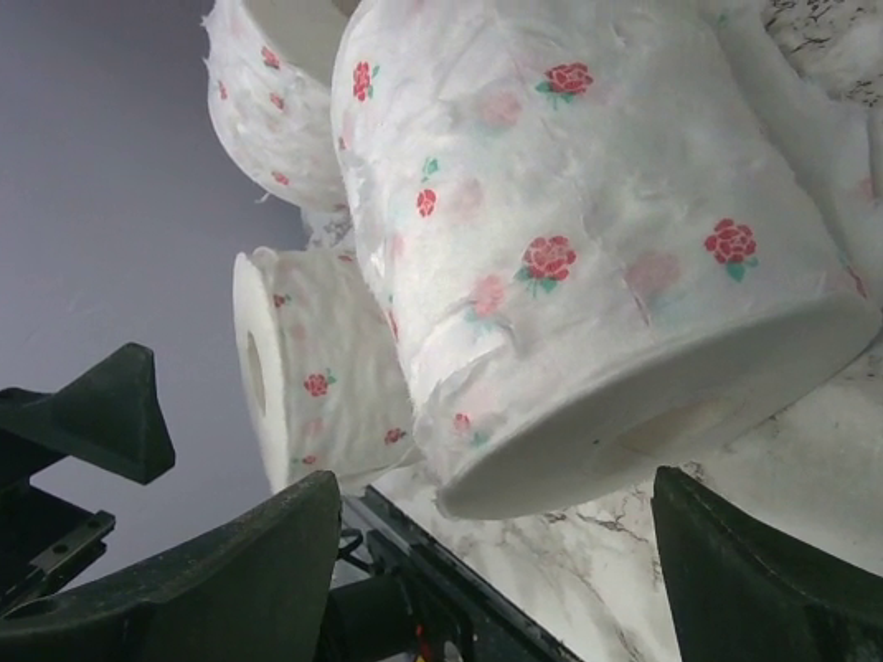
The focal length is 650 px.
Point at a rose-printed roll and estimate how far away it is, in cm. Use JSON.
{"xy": [609, 279], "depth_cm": 11.4}
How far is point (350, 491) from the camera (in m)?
0.313
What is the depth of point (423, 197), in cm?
13.7
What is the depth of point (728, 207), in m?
0.118
